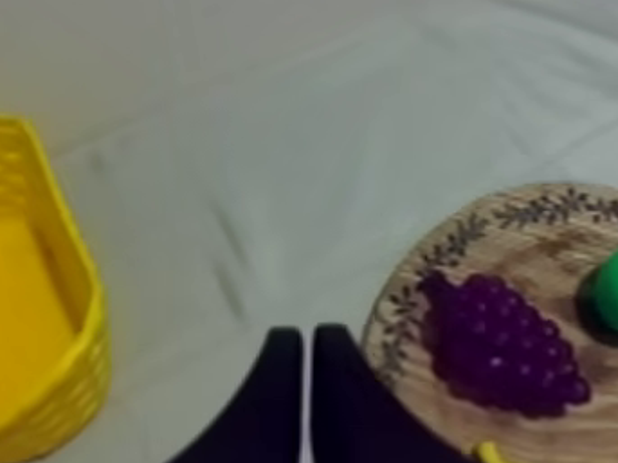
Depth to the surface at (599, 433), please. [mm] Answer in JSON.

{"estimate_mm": 443}

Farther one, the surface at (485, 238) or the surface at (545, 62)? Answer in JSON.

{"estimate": "surface at (545, 62)"}

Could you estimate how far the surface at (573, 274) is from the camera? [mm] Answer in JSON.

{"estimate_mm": 502}

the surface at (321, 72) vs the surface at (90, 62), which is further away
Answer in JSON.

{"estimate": "surface at (321, 72)"}

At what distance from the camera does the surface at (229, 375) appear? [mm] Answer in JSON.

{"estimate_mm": 481}

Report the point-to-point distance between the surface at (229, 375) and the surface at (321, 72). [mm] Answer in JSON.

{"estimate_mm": 284}

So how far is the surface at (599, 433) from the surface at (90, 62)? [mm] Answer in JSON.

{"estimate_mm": 474}

